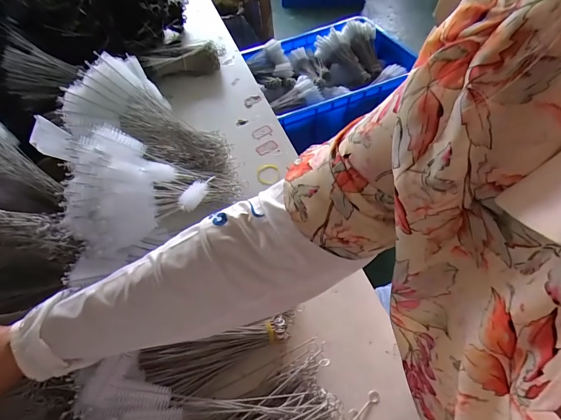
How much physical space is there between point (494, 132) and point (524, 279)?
78mm

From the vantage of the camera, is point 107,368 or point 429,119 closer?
point 429,119

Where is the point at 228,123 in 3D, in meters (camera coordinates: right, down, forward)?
(-0.097, -0.162, 0.635)

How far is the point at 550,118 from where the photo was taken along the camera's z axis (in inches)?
6.31

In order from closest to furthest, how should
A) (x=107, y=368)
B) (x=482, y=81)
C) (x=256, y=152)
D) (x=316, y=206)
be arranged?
(x=482, y=81), (x=316, y=206), (x=107, y=368), (x=256, y=152)

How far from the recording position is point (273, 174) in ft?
1.80

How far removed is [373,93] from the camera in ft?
3.38

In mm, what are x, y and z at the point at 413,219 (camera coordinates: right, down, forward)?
(79, 6, 202)

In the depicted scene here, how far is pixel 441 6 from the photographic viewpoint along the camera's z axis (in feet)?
4.39

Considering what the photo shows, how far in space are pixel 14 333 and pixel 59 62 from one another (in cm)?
52.5

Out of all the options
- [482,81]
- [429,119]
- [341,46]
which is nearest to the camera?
[482,81]

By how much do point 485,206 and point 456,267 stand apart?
0.162ft

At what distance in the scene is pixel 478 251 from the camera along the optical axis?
0.21 metres

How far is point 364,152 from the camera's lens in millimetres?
219

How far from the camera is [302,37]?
4.004 ft

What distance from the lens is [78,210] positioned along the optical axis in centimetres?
34.7

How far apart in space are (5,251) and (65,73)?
1.260 ft

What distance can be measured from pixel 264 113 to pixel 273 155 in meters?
0.11

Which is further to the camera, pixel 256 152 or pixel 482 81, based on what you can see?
pixel 256 152

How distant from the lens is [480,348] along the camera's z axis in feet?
0.63

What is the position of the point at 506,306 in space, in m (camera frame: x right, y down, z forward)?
(0.121, 0.052, 0.183)

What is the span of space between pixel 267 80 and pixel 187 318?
0.99m

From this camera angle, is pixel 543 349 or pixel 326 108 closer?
pixel 543 349
